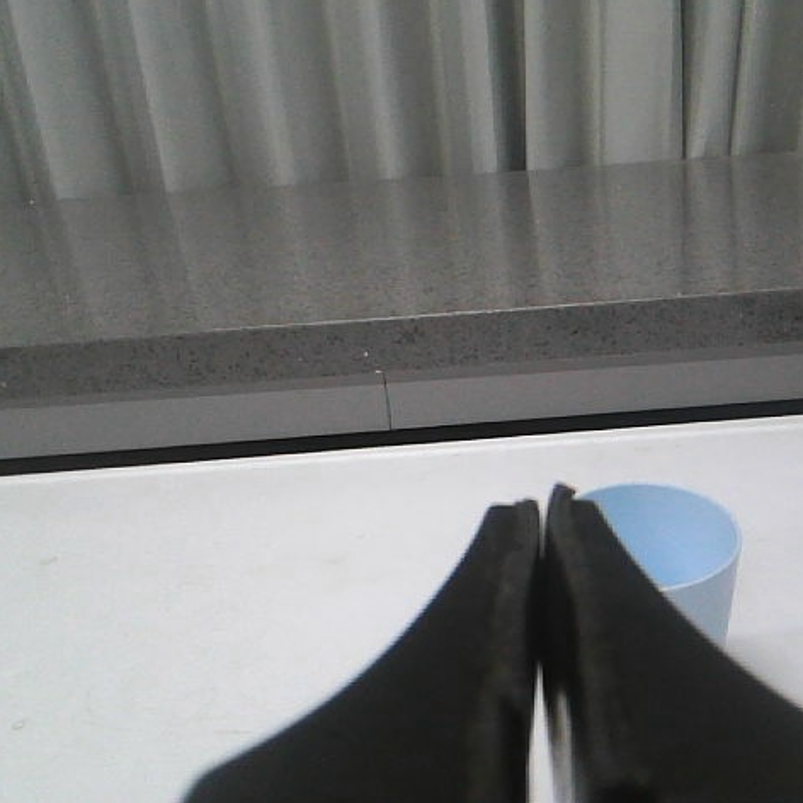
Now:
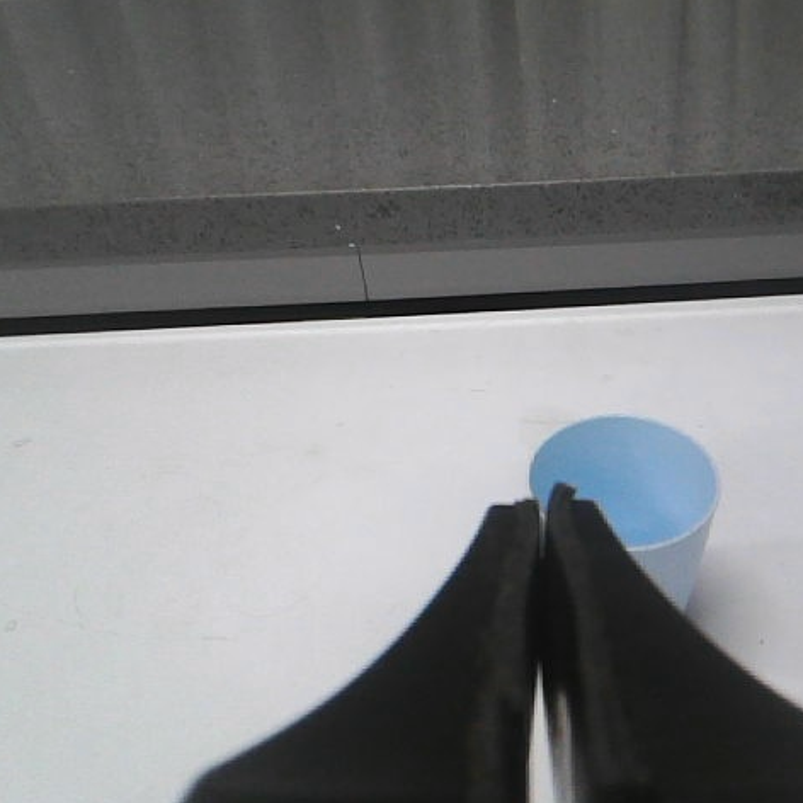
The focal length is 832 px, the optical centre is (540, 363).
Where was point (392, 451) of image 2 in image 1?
[412, 558]
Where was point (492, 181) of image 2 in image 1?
[510, 307]
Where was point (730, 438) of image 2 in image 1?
[754, 536]
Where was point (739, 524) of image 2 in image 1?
[768, 614]
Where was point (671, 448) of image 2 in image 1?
[690, 514]
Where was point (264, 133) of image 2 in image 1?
[300, 282]
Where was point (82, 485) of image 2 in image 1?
[103, 597]
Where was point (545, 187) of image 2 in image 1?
[560, 311]
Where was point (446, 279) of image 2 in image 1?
[467, 404]
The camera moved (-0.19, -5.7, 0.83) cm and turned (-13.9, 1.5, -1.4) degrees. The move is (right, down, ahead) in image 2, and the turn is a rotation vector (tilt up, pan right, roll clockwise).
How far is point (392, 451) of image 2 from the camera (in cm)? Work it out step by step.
In image 1: (412, 558)
Lens distortion: small
With the camera's turn undone = (412, 558) rotated by (13.9, -1.5, 1.4) degrees = (391, 350)
Parallax in y = 350 − 451 = -101 px
Pixels from centre = 350 − 363 = -13 px
Depth = (focal length × move down − pixels from centre × move ahead) ÷ parallax = (832 × (-5.7) − (-13) × 0.83) ÷ (-101) = (-4742.4 − (-10.79)) ÷ (-101) = -4731.61 ÷ (-101) = 46.8 cm
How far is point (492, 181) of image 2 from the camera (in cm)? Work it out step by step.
In image 1: (510, 307)
Lens distortion: small
With the camera's turn undone = (510, 307) rotated by (13.9, -1.5, 1.4) degrees = (490, 95)
Parallax in y = 95 − 181 = -86 px
Pixels from centre = 95 − 363 = -268 px
Depth = (focal length × move down − pixels from centre × move ahead) ÷ parallax = (832 × (-5.7) − (-268) × 0.83) ÷ (-86) = (-4742.4 − (-222.44)) ÷ (-86) = -4519.96 ÷ (-86) = 52.6 cm
